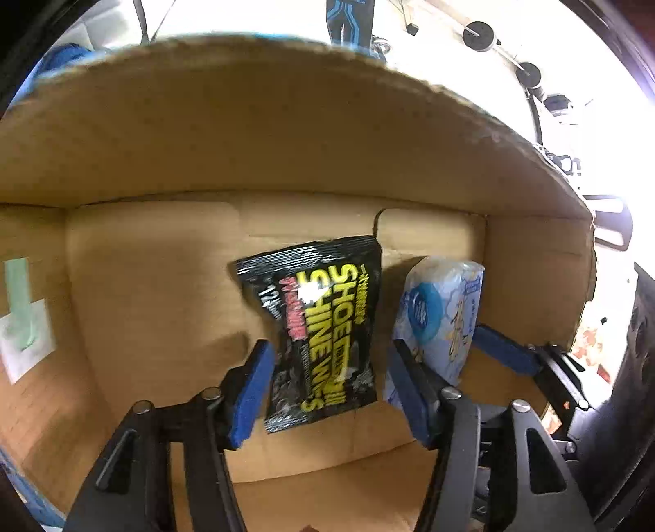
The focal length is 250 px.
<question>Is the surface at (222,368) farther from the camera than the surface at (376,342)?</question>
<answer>no</answer>
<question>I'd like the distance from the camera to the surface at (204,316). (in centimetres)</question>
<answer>13.8 centimeters</answer>
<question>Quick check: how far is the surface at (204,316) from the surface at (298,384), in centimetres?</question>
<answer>7.2 centimeters</answer>
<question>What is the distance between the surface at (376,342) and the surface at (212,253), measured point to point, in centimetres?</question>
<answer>12.4 centimeters</answer>
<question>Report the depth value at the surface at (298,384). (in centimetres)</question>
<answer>14.9 centimeters</answer>
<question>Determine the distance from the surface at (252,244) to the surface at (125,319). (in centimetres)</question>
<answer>9.8 centimeters</answer>
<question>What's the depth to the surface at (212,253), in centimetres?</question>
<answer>13.2 centimeters</answer>
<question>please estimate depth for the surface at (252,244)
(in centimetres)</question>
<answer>13.8 centimeters</answer>
